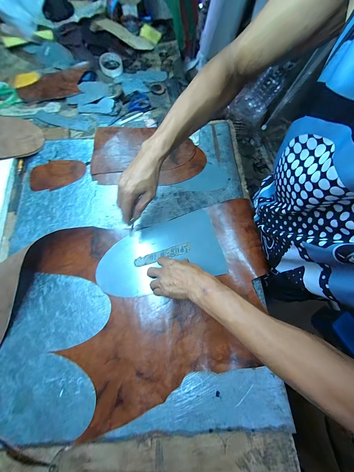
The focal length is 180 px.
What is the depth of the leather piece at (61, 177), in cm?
53.9
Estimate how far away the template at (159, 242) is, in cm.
45.0
